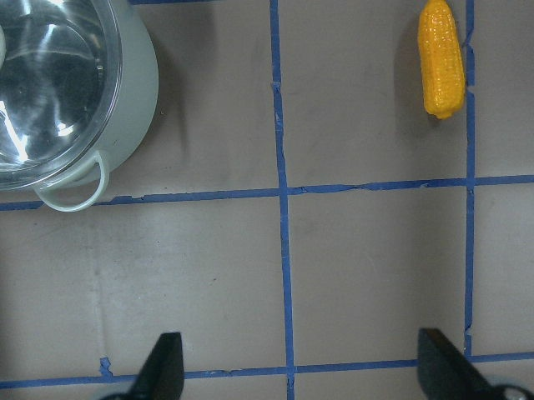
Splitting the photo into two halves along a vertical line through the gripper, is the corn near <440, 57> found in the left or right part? Right
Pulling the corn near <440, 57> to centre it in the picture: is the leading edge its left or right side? Left
